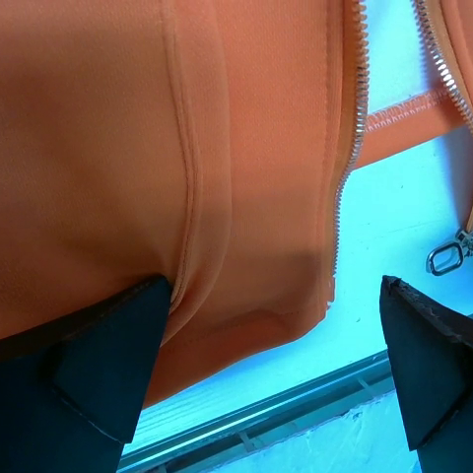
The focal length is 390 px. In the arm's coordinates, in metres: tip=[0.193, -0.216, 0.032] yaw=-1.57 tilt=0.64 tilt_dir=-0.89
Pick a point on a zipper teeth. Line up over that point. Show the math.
Zipper teeth: at (359, 140)
Where the gripper would land: (254, 265)
Offset right in the picture ~ 0.040 m
Offset up in the picture ~ 0.050 m
Picture right, in the arm's axes = (cos(yaw), sin(yaw)) = (cos(-1.57), sin(-1.57)) = (0.001, -1.000)
Picture up, in the arm's axes = (-sin(yaw), cos(yaw)) = (1.000, 0.001)
Move = offset right * picture right + offset up * picture up = 0.040 * (0.001, -1.000) + 0.050 * (1.000, 0.001) = (0.050, -0.040) m
Target = tip + move = (0.193, -0.216) + (0.050, -0.040) = (0.243, -0.256) m
Distance to move = sqrt(0.050**2 + (-0.040)**2) = 0.064 m
Already lined up (within 0.02 m)? 0.064 >= 0.02, so no
